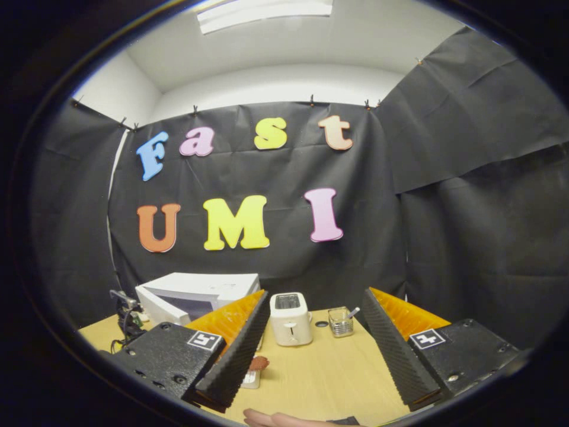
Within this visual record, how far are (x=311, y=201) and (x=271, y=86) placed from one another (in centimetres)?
106.4

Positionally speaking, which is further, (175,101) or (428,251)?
(175,101)

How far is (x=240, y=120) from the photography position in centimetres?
103.3

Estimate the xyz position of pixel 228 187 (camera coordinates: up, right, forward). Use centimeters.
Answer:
(15.9, -30.2, 98.2)

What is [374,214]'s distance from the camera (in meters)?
0.890

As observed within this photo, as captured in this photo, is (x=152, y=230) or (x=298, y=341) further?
(x=152, y=230)

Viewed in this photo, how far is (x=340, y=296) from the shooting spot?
2.753 feet

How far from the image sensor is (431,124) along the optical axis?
0.568 metres

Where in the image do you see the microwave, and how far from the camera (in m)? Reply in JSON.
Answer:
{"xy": [206, 289], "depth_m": 0.533}

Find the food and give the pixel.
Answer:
(259, 362)

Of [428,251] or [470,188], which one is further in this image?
[428,251]

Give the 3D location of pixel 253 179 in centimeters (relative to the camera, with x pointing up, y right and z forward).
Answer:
(20.3, -16.7, 98.4)

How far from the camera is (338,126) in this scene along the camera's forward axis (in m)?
1.009

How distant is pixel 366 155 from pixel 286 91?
31.17 inches

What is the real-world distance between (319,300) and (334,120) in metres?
1.175

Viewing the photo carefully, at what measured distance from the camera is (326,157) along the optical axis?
3.216 ft

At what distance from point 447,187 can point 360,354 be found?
76.6 centimetres

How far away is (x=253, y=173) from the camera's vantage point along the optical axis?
0.987 m

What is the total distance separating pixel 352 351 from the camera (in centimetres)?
41.3
